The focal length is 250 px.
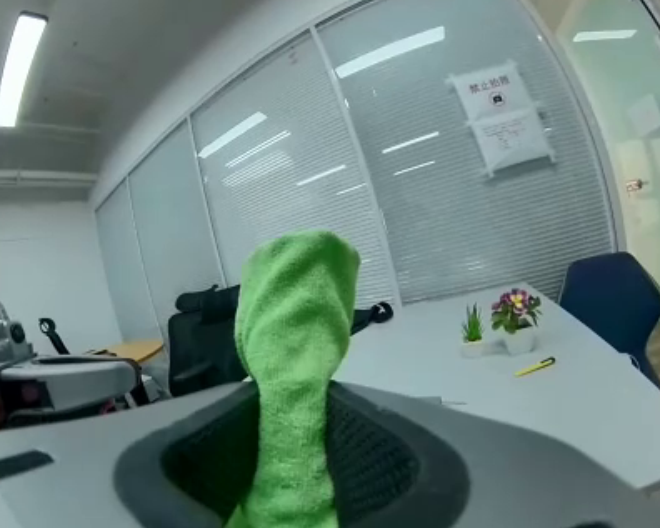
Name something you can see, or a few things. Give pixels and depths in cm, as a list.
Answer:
- bright green fuzzy cloth (290, 338): 10.5 cm

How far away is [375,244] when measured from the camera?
1234mm

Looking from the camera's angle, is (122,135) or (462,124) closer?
(462,124)

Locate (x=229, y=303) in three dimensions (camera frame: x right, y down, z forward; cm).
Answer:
(-57.7, 23.5, 136.1)

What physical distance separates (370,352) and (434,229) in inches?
25.96

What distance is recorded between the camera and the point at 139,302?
2148 mm

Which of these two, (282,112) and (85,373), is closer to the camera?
(85,373)

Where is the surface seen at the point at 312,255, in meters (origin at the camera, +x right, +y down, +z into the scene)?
(-0.008, -0.004, 0.118)

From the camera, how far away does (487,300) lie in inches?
37.29

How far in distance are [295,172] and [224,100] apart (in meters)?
0.811

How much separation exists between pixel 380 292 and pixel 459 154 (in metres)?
0.745

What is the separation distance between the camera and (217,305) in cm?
131.6

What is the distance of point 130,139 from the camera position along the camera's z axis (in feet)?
6.083

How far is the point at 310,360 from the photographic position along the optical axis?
104 millimetres

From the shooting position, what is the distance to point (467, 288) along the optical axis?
111.5cm

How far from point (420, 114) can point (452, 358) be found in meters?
1.048

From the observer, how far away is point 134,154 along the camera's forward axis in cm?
184.9

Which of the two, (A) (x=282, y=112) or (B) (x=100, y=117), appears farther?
(B) (x=100, y=117)
